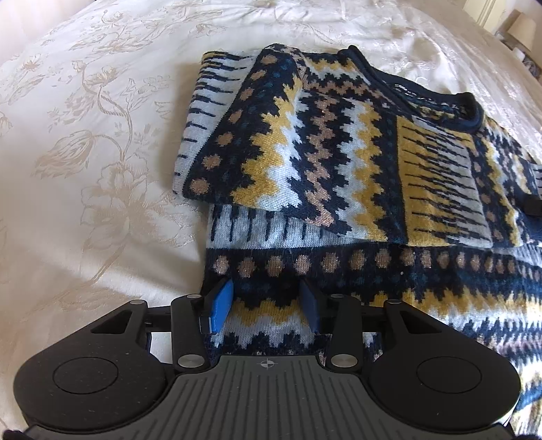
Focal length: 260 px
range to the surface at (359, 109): 17.9cm
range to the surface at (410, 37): 32.1cm
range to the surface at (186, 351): 6.3cm
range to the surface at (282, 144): 14.1cm
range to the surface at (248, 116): 14.7cm
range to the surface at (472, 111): 21.9cm
